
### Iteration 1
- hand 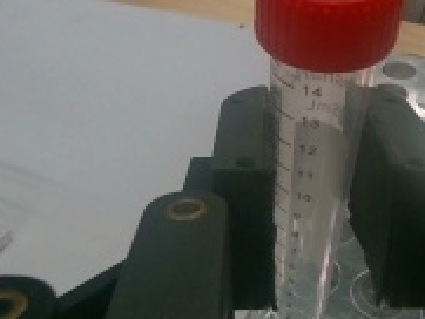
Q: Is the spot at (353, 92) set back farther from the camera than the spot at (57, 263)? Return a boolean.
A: False
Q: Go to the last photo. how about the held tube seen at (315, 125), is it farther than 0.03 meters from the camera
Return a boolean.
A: True

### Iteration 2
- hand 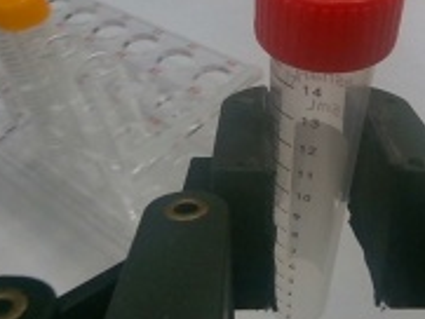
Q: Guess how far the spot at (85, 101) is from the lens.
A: 0.228 meters
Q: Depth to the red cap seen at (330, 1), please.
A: 0.056 meters
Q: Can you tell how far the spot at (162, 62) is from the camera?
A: 0.248 meters
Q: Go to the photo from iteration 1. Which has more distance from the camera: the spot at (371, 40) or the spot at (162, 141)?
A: The spot at (162, 141)
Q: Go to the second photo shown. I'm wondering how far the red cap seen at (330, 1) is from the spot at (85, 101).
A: 0.185 meters
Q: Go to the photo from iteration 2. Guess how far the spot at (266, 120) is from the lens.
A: 0.081 meters
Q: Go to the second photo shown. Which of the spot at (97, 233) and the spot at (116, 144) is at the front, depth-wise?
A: The spot at (116, 144)
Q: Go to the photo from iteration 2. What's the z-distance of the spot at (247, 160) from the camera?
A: 0.072 meters
